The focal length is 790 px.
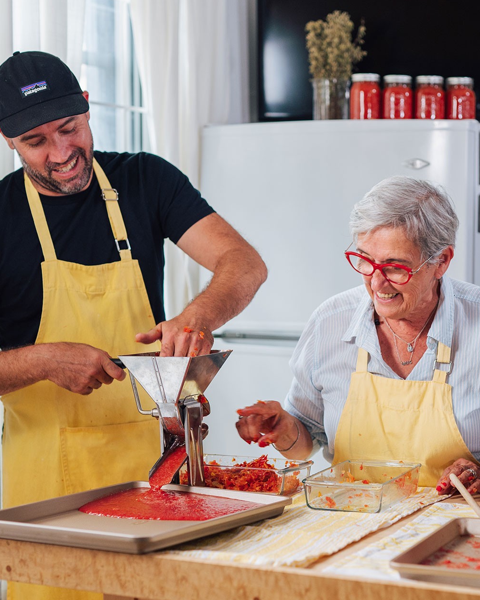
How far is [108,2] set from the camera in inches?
129

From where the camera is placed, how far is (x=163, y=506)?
132 centimetres

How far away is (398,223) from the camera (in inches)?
68.8

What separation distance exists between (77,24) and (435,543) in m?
2.08

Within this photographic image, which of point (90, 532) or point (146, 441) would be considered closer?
point (90, 532)

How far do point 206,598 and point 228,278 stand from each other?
0.94 m

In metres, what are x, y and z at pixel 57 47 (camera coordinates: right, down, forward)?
(-0.57, -0.79, 2.48)

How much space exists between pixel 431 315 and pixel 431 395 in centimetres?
20

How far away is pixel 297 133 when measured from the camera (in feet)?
10.2

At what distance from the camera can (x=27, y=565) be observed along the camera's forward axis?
3.90ft

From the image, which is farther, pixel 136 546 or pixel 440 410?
pixel 440 410

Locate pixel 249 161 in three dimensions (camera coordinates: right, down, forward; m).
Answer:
(0.04, -0.55, 3.18)

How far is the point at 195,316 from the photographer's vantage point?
1.69 m

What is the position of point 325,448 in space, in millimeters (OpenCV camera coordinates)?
(215, 372, 1983)

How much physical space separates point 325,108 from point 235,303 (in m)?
1.70

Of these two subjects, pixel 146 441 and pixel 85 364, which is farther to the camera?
pixel 146 441

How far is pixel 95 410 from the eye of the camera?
6.21 feet

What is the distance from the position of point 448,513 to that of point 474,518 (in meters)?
0.16

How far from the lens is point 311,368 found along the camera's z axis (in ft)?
6.41

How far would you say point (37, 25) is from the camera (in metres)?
2.44

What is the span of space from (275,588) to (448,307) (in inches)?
37.5

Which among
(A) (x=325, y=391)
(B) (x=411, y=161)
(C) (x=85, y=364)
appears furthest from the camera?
(B) (x=411, y=161)

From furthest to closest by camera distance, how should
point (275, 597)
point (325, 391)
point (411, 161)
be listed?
point (411, 161) → point (325, 391) → point (275, 597)
